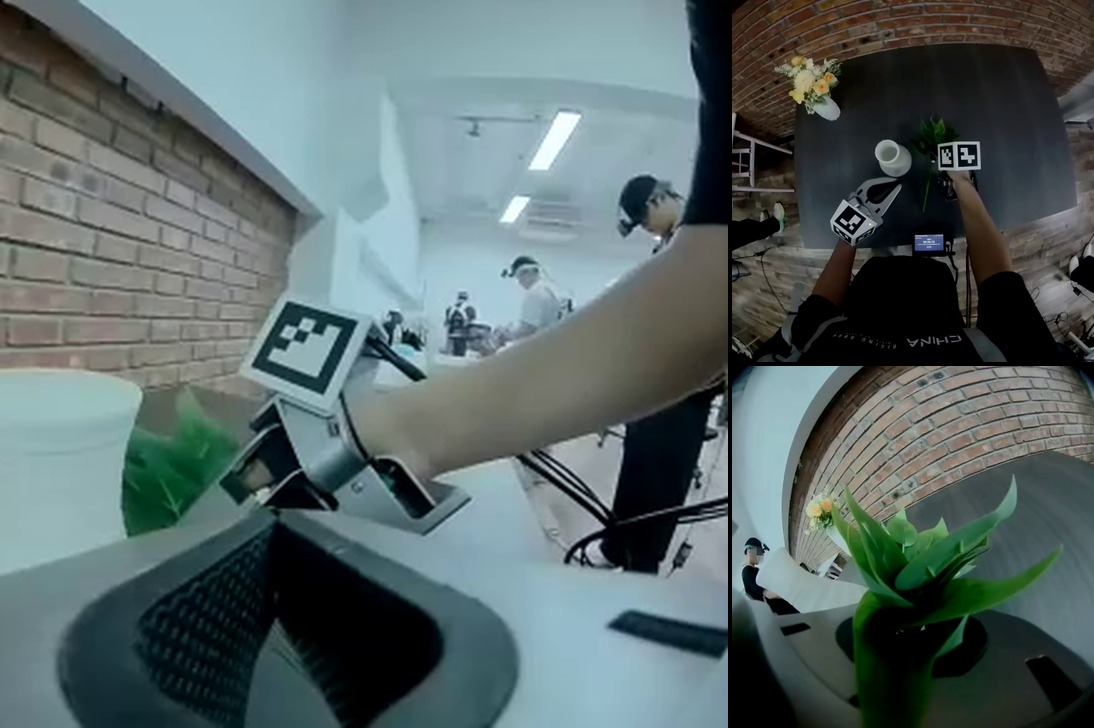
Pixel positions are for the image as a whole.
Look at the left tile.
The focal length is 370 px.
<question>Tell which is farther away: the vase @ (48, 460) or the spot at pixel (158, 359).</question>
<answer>The spot at pixel (158, 359) lies farther out.</answer>
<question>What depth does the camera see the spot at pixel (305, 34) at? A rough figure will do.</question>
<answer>Roughly 109 centimetres.</answer>
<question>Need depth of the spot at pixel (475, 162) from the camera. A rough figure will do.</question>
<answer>397 centimetres from the camera.</answer>
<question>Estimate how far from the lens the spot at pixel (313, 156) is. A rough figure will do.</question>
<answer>The spot at pixel (313, 156) sits about 131 centimetres away.</answer>
